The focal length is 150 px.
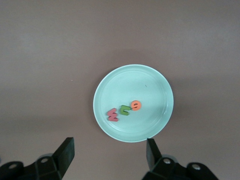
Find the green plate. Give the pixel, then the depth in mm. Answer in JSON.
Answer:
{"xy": [157, 86], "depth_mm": 368}

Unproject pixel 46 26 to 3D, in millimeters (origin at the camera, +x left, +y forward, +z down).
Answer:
(171, 328, -146)

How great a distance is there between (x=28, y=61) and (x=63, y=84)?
9.7cm

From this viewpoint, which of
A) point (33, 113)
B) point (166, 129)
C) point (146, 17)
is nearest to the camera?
point (146, 17)

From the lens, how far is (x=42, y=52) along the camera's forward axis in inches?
13.32

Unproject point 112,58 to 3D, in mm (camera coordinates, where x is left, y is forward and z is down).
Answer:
(20, 353, -78)

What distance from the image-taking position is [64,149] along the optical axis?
0.414ft

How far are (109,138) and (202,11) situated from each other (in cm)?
39.7

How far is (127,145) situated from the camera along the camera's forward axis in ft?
1.316

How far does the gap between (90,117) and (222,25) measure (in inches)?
16.00

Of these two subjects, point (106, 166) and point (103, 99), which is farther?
point (106, 166)

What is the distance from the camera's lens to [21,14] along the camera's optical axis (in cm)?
32.0

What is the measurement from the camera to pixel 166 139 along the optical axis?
407mm

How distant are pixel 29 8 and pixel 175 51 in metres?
0.353

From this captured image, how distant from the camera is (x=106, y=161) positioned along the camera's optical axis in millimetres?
406

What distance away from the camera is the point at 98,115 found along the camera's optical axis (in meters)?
0.357

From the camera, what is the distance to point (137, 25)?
0.343 meters

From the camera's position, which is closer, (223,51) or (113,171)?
(223,51)
